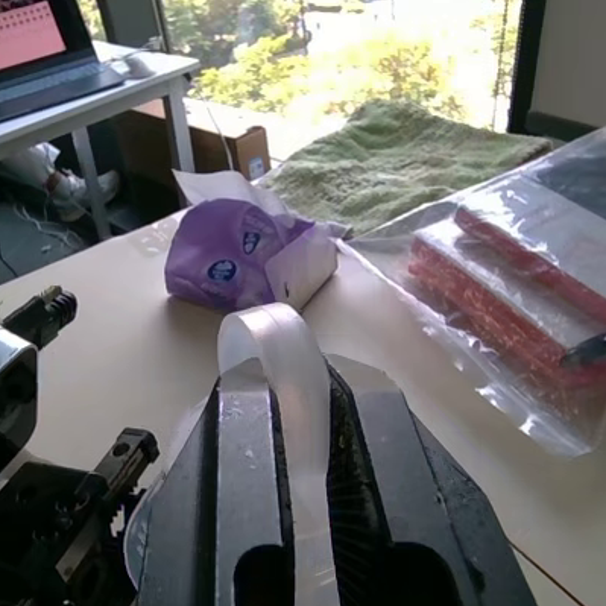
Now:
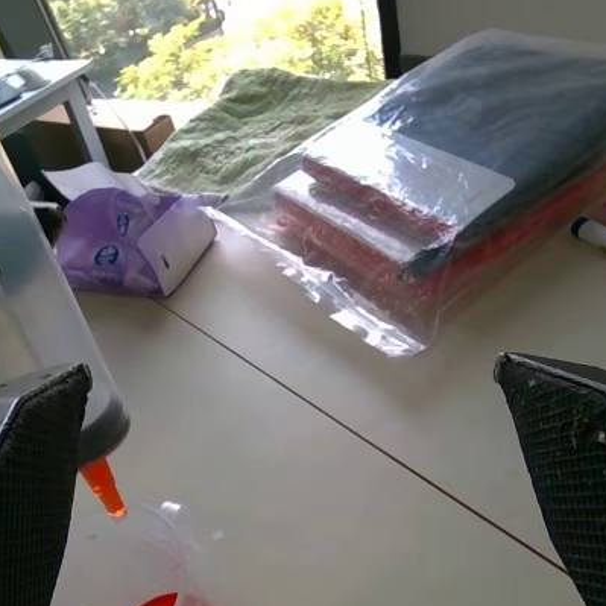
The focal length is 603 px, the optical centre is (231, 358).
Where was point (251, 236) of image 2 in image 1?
[385, 280]
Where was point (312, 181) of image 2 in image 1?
[461, 234]
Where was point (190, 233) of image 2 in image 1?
[315, 263]
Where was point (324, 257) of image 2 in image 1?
[469, 320]
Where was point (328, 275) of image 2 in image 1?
[474, 342]
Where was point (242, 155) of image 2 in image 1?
[370, 189]
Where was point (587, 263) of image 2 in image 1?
out of view
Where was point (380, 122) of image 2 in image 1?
[551, 185]
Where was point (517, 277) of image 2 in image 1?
out of view
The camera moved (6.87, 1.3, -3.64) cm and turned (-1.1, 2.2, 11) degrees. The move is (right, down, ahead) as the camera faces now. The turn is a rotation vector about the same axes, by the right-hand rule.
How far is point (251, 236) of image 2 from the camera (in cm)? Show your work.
Match in image 1: (385, 280)
Lens distortion: small
With the camera's turn undone = (385, 280) rotated by (1.1, -2.2, -11) degrees = (342, 243)
Parallax in x = 342 - 251 = 91 px
Pixels from centre = 342 - 231 = 111 px
Depth = (focal length × move right - pixels from centre × move ahead) / parallax = (603 × 6.87 - 111 × (-3.64)) / 91 = (4142.61 - (-404.04)) / 91 = 4546.65 / 91 = 50.0 cm
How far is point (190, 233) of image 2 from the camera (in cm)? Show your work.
Match in image 1: (315, 263)
Lens distortion: small
With the camera's turn undone = (315, 263) rotated by (1.1, -2.2, -11) degrees = (271, 239)
Parallax in x = 271 - 190 = 81 px
Pixels from centre = 271 - 231 = 40 px
Depth = (focal length × move right - pixels from centre × move ahead) / parallax = (603 × 6.87 - 40 × (-3.64)) / 81 = (4142.61 - (-145.6)) / 81 = 4288.21 / 81 = 52.9 cm
